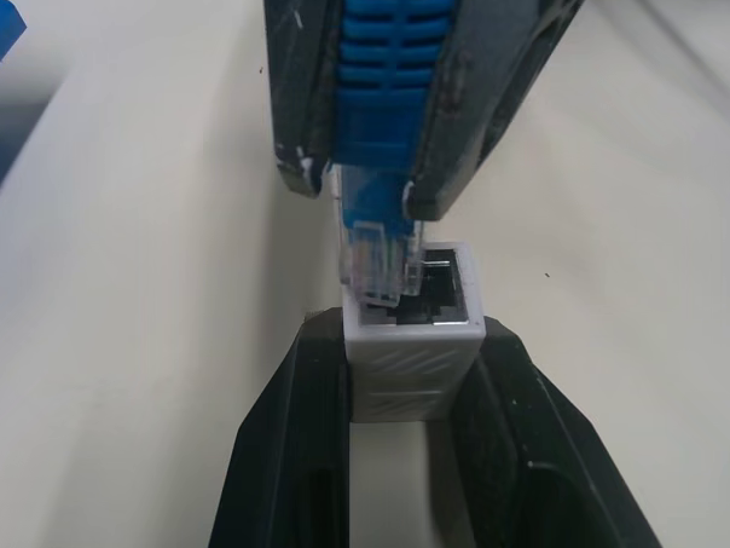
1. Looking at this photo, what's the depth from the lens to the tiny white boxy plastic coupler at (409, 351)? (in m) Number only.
0.071
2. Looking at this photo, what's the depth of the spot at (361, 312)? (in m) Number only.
0.071
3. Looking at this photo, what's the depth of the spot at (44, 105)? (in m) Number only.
0.169
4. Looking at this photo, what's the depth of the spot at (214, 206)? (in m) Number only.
0.137
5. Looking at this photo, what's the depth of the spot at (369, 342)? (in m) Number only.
0.070
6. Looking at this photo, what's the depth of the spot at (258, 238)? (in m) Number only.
0.129
